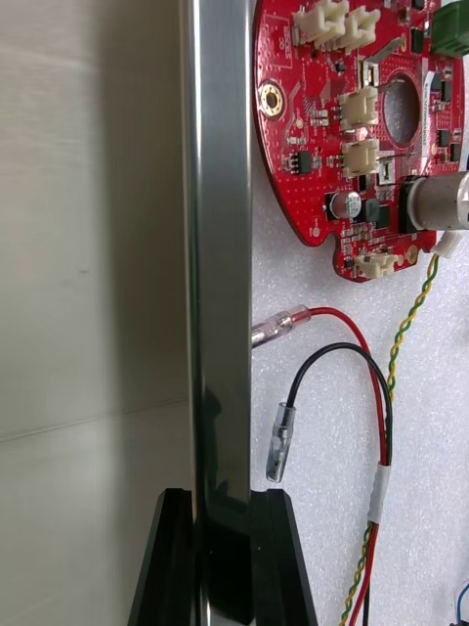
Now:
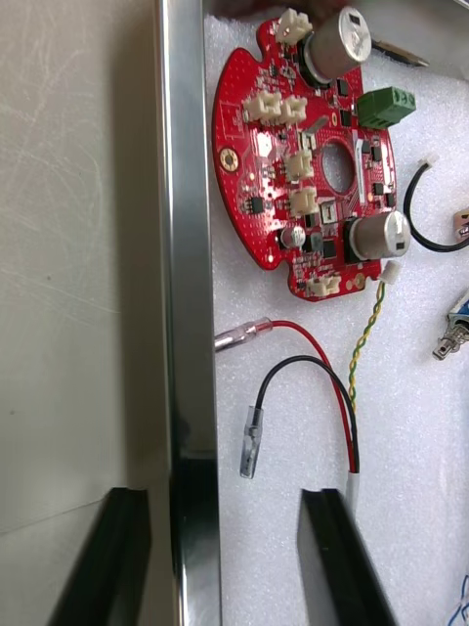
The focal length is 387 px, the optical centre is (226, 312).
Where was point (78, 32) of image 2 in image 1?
out of view
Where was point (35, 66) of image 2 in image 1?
out of view
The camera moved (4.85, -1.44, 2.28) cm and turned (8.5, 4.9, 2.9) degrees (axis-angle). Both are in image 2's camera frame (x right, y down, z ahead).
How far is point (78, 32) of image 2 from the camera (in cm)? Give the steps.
Same point in image 1: out of view, so can't triangulate
Depth ~ 10.6 cm
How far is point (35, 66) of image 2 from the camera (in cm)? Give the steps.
Same point in image 1: out of view, so can't triangulate
Depth ~ 10.2 cm
